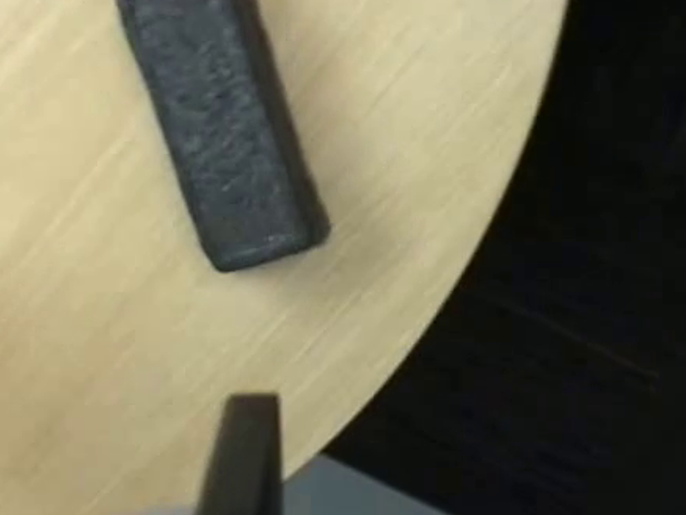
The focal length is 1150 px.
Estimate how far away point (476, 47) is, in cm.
47.2
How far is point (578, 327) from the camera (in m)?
1.325
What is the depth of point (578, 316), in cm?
132.2
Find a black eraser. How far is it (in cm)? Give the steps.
Location: (190, 3)
Opposite edges: (163, 132), (282, 93)
Apparent span = sqrt((282 - 163)^2 + (132 - 93)^2) = 125 px
True span: about 5.1 cm
Distance = focal length * true span / apparent span = 1150 * 5.1 / 125 = 46.9 cm
